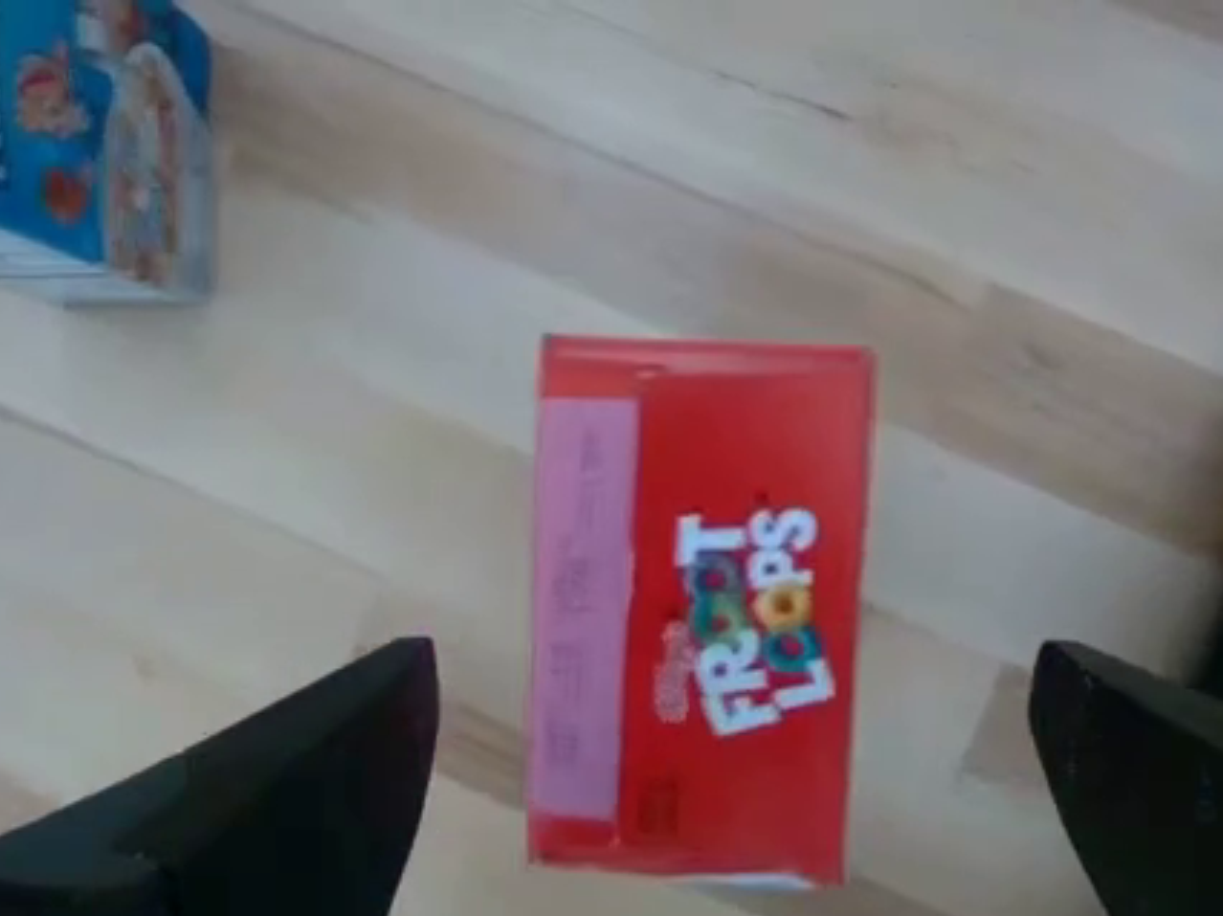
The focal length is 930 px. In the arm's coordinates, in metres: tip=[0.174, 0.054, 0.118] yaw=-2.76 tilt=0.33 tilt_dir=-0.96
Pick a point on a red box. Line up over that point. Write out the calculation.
Red box: at (701, 610)
Going straight down, the gripper lands at: (742, 661)
Gap right in the image: about -0.005 m
Gap up in the image: about 0.007 m
Image right, in the arm's axes = (cos(yaw), sin(yaw)) = (cos(-2.76), sin(-2.76)) = (-0.928, -0.372)
Image up, in the arm's axes = (-sin(yaw), cos(yaw)) = (0.372, -0.928)
Move = gap right * image right + gap up * image up = -0.005 * (-0.928, -0.372) + 0.007 * (0.372, -0.928) = (0.007, -0.005) m
Goal = tip + move = (0.174, 0.054) + (0.007, -0.005) = (0.181, 0.049) m
Length of the move = sqrt(0.007^2 + (-0.005)^2) = 0.009 m
Lined up before moving (within 0.02 m)? 0.009 < 0.02, so yes
